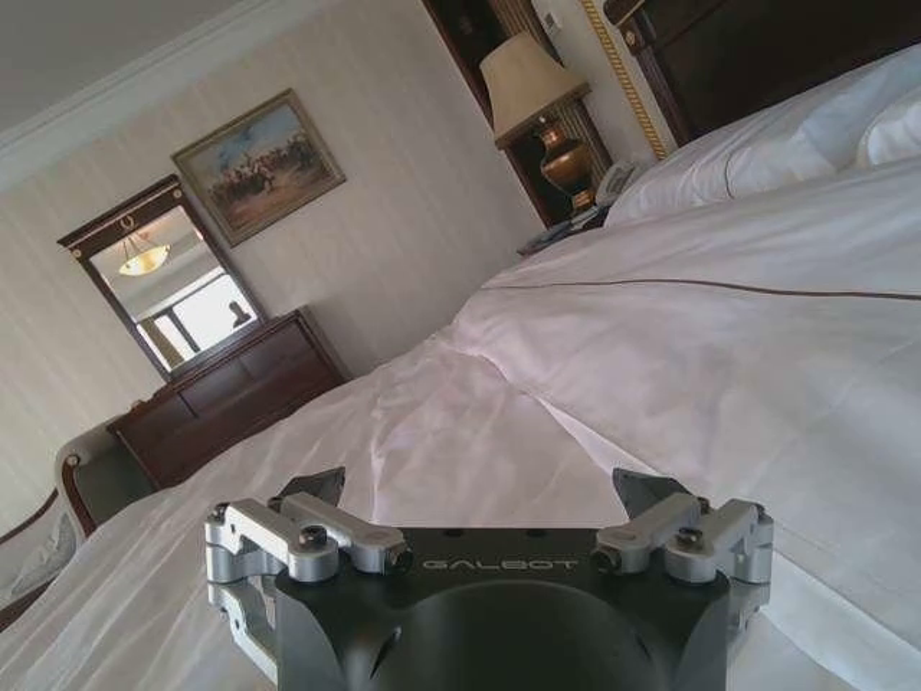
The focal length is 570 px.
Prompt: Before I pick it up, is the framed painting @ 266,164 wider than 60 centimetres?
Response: Yes

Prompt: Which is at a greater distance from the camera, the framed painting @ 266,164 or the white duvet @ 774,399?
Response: The framed painting

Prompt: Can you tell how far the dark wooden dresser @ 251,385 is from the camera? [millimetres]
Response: 2947 millimetres

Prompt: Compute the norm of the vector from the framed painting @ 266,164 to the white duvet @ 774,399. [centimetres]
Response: 338.2 centimetres

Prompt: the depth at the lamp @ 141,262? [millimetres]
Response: 3185 millimetres

